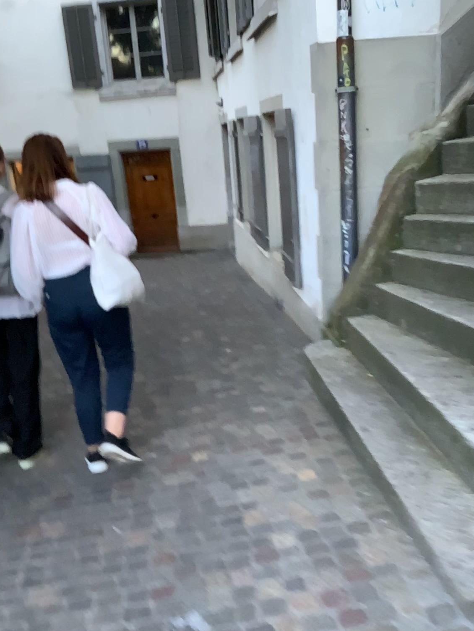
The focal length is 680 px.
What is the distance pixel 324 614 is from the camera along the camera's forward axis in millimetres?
2146

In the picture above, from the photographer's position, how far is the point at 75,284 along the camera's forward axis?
3.19m

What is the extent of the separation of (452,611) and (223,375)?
9.83 feet

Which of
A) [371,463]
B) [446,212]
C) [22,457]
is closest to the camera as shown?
[371,463]

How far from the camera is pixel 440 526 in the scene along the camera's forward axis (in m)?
2.37

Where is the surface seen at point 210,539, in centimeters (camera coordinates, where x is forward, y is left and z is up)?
(271, 11, -91)

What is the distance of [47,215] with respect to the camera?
3139 mm

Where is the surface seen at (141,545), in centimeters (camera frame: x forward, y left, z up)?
(273, 39, -94)

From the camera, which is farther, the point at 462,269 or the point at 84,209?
the point at 462,269

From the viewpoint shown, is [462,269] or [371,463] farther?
[462,269]

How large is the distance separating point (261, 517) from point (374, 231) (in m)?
2.18

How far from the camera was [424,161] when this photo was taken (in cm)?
441

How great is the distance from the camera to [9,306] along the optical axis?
3418 millimetres

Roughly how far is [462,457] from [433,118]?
2.73 m

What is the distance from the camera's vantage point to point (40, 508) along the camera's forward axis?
10.5 ft

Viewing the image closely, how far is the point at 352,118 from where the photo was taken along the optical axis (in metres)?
4.57

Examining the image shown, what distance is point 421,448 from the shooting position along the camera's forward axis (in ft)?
9.69

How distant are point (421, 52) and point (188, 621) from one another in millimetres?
3831

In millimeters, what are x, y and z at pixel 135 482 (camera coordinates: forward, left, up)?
(3346, 507, -833)

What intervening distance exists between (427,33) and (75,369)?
124 inches

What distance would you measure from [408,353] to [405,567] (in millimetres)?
1430

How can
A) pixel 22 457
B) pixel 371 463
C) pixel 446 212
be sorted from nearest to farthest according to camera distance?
pixel 371 463 → pixel 22 457 → pixel 446 212

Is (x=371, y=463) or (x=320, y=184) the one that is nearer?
(x=371, y=463)
